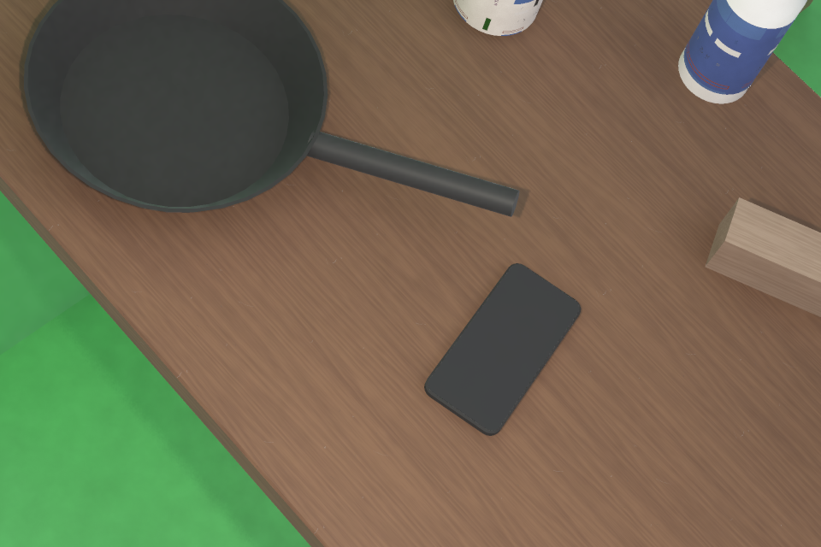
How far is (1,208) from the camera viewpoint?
1.798m

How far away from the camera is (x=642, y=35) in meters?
1.403

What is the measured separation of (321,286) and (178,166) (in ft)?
0.503

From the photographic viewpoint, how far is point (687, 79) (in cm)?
138.1

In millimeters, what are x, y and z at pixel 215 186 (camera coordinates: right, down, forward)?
(-157, -70, 1251)

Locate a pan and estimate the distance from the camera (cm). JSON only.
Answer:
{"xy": [199, 104], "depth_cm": 128.3}

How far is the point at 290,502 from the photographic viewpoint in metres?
1.149

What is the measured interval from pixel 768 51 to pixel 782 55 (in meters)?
1.342

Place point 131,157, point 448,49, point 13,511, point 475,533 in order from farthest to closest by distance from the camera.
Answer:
1. point 13,511
2. point 448,49
3. point 131,157
4. point 475,533

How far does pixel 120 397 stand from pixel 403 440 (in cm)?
102.5

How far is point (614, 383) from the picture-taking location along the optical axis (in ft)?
4.072

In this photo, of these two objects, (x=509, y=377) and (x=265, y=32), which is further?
(x=265, y=32)

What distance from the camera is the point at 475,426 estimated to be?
119.7cm

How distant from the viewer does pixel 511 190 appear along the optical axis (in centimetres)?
121.8

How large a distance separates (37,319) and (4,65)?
0.905 m

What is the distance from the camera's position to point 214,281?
3.995 ft

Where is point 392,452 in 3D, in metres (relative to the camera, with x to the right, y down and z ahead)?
(-0.013, 0.136, 1.181)
